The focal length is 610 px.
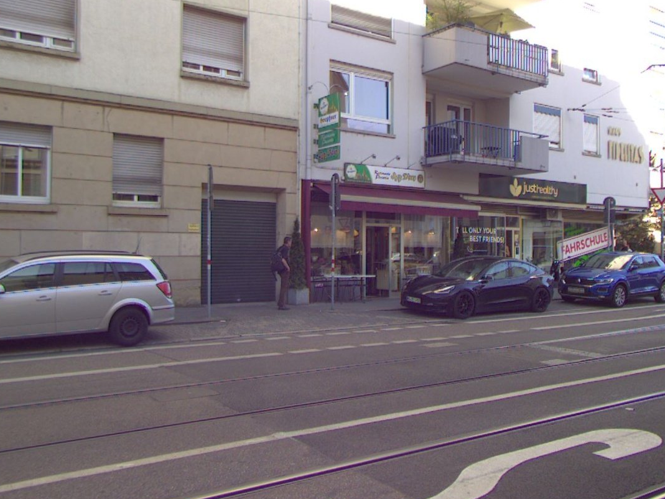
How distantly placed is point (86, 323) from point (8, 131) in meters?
5.42

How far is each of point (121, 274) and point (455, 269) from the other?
8873mm

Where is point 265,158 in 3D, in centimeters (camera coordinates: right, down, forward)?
(-178, -231, 1605)

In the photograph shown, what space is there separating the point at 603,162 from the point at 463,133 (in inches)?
258

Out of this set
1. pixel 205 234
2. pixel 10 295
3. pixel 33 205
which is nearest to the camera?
pixel 10 295

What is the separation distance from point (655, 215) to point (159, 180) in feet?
208

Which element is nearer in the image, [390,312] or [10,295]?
[10,295]

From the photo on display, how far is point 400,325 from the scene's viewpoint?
40.1 feet

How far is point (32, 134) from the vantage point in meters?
13.1

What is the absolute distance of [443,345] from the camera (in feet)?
30.7

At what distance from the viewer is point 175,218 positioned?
14.7 m

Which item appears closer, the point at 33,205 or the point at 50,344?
the point at 50,344

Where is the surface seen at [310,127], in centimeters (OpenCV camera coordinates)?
(-60, -323, 1685)

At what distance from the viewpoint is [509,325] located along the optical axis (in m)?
12.1

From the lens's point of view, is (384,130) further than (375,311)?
Yes

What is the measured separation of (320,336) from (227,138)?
22.0 ft

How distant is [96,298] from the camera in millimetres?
9951

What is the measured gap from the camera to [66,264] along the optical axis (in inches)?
389

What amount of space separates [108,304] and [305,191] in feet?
24.9

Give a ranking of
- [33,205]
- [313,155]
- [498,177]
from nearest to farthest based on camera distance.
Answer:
[33,205], [313,155], [498,177]

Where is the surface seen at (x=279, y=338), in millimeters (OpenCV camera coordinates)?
(-920, 1461, 10489)

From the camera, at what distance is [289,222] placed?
54.0ft

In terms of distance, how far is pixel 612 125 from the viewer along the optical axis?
82.1ft
